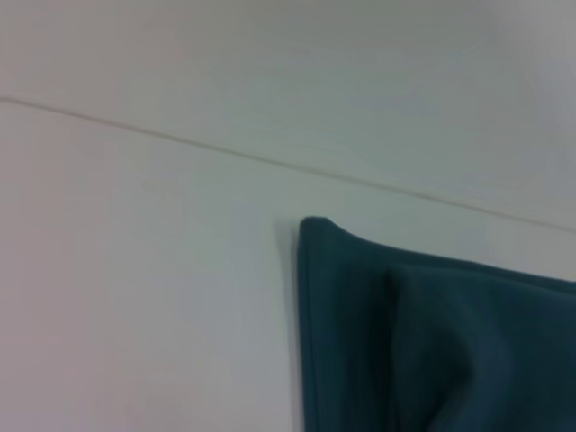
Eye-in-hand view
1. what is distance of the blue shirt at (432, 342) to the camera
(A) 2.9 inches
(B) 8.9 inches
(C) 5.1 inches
B
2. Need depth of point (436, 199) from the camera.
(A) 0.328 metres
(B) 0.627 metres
A
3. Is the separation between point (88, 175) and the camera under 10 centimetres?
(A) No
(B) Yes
A
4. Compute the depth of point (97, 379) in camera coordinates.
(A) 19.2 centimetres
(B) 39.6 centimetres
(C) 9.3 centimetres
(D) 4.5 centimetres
A
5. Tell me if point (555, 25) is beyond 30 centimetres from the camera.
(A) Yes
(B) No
A
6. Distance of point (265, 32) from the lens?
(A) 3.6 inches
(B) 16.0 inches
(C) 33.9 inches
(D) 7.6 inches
B
